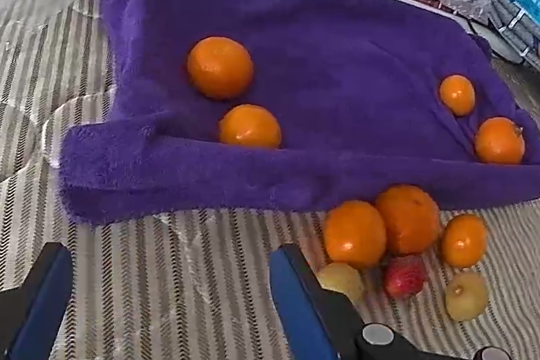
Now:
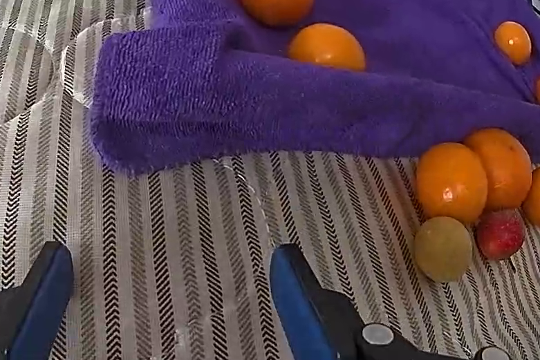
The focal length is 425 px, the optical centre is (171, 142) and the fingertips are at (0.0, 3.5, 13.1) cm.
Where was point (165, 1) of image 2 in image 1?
[122, 86]
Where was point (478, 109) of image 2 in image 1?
[385, 173]
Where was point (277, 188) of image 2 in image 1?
[202, 237]
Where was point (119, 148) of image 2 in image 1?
[81, 206]
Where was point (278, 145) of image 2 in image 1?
[206, 204]
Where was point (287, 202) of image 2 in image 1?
[209, 248]
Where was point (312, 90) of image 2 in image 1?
[231, 164]
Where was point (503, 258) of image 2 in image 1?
[406, 297]
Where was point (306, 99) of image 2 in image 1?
[226, 171]
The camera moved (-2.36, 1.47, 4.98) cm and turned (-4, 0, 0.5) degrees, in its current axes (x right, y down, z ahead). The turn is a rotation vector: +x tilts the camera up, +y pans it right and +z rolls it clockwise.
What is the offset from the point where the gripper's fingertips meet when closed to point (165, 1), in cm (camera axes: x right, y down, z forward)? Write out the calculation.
In image 1: (122, 86)
Lens distortion: too large to triangulate
Estimated depth ≈ 16.0 cm
Right of the camera ≈ -0.2 cm
Down from the camera ≈ -5.6 cm
Offset = (right, down, depth) − fingertips = (-0.2, -5.6, 16.0) − (0.0, 3.5, 13.1) = (-0.2, -9.1, 2.9) cm
Would the fingertips close on that exact spot? no
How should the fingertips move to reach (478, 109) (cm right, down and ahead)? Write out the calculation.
In image 1: (385, 173)
Lens distortion: too large to triangulate
Estimated depth ≈ 15.4 cm
Right of the camera ≈ 13.8 cm
Down from the camera ≈ -1.5 cm
Offset = (right, down, depth) − fingertips = (13.8, -1.5, 15.4) − (0.0, 3.5, 13.1) = (13.8, -5.0, 2.3) cm
Would the fingertips close on that exact spot? no
